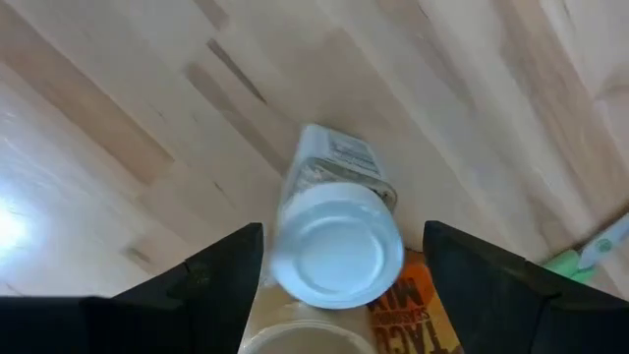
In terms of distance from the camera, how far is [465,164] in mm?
207

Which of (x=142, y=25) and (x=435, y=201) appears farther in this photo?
(x=435, y=201)

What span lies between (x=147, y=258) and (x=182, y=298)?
204 mm

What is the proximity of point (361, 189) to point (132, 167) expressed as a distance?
0.551 feet

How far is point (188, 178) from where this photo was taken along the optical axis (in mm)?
209

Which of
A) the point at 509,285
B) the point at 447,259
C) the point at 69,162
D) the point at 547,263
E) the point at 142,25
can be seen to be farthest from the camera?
the point at 547,263

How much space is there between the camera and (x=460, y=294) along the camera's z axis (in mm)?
83

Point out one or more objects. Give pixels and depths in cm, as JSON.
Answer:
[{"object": "white-lidded jar", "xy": [334, 245], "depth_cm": 10.3}]

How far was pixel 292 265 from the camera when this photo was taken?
0.106 metres

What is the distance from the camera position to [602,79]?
7.38 inches

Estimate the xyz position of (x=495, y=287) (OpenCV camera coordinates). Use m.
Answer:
(0.039, 0.023, 0.069)

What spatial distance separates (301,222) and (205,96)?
0.124 metres

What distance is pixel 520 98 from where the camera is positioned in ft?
0.628

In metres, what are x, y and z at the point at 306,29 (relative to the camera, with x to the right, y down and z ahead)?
(-0.006, -0.083, 0.176)

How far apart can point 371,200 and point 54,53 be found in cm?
20.0

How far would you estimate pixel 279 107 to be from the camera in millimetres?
192

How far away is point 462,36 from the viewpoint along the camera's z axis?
17.8 cm

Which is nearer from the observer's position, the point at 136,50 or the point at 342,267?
the point at 342,267
